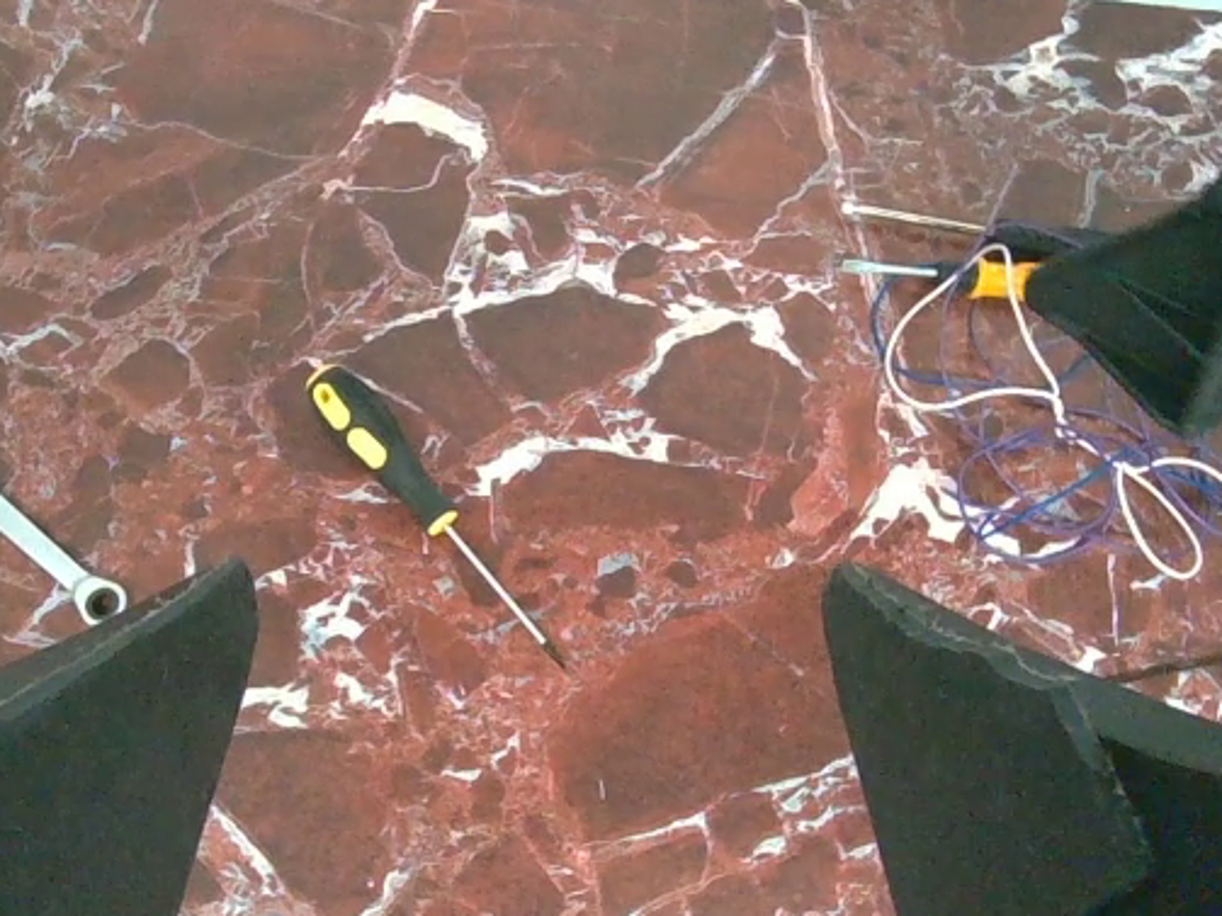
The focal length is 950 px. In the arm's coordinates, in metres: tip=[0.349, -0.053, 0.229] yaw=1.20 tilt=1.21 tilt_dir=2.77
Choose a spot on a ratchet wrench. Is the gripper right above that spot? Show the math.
Ratchet wrench: at (1, 511)
Going straight down, the gripper lands at: (516, 701)
Error right in the picture ≈ -0.212 m
Error up in the picture ≈ 0.074 m
Picture right, in the arm's axes = (cos(yaw), sin(yaw)) = (cos(1.20), sin(1.20)) = (0.362, 0.932)
Picture up, in the arm's axes = (-sin(yaw), cos(yaw)) = (-0.932, 0.362)
Move = error right × picture right + error up × picture up = -0.212 × (0.362, 0.932) + 0.074 × (-0.932, 0.362) = (-0.146, -0.171) m
Goal = tip + move = (0.349, -0.053) + (-0.146, -0.171) = (0.203, -0.224) m
Distance to move = √((-0.146)² + (-0.171)²) = 0.225 m
Lined up (within 0.02 m)? 0.225 ≥ 0.02, so no
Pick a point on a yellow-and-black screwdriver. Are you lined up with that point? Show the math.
Yellow-and-black screwdriver: at (399, 465)
Going straight down, the gripper lands at: (516, 701)
Error right in the picture ≈ -0.048 m
Error up in the picture ≈ 0.092 m
Picture right, in the arm's axes = (cos(yaw), sin(yaw)) = (cos(1.20), sin(1.20)) = (0.362, 0.932)
Picture up, in the arm's axes = (-sin(yaw), cos(yaw)) = (-0.932, 0.362)
Move = error right × picture right + error up × picture up = -0.048 × (0.362, 0.932) + 0.092 × (-0.932, 0.362) = (-0.103, -0.011) m
Goal = tip + move = (0.349, -0.053) + (-0.103, -0.011) = (0.246, -0.064) m
Distance to move = √((-0.103)² + (-0.011)²) = 0.104 m
Lined up (within 0.02 m)? 0.104 ≥ 0.02, so no
